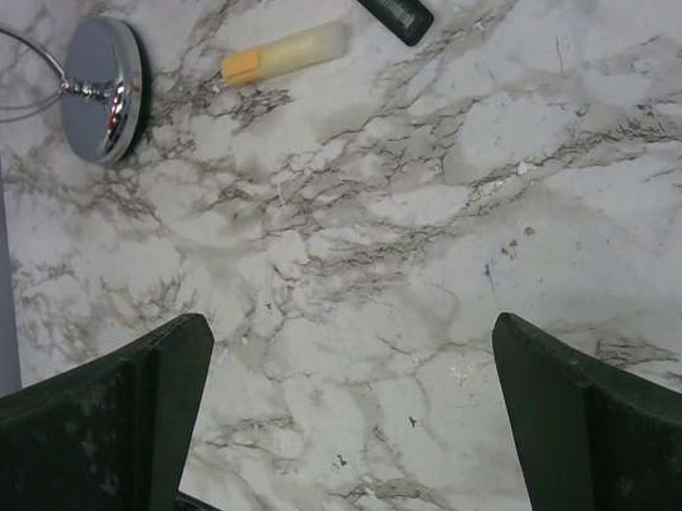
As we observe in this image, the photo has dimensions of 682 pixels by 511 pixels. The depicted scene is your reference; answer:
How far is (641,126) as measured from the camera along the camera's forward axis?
24.7 cm

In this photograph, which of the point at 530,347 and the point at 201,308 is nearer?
the point at 530,347

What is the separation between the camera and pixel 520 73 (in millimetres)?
282

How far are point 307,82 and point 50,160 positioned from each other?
418 millimetres

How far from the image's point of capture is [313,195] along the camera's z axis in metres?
0.382

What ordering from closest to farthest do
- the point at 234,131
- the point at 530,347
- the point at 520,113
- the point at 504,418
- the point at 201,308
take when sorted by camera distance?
the point at 530,347, the point at 520,113, the point at 504,418, the point at 234,131, the point at 201,308

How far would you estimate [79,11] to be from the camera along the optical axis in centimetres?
56.0

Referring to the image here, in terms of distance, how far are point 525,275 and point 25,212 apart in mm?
668

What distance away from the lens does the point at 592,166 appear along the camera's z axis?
263 mm

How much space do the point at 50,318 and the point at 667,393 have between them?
733 millimetres

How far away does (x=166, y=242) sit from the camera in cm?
49.8

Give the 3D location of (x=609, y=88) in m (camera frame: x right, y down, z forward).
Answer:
(0.144, -0.089, 0.254)

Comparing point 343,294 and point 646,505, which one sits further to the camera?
point 343,294

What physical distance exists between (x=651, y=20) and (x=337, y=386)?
30.9cm

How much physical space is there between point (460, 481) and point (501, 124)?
235mm

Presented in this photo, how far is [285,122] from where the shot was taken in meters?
0.393

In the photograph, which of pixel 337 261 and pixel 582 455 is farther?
pixel 337 261

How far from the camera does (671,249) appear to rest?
243mm

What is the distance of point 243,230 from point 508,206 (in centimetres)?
23.2

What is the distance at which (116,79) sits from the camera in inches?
18.60

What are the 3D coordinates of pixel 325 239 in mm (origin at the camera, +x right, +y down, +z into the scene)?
(-11, -12, 378)

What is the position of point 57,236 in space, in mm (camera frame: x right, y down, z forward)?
(-357, -24, 635)

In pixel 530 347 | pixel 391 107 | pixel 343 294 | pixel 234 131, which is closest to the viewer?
pixel 530 347
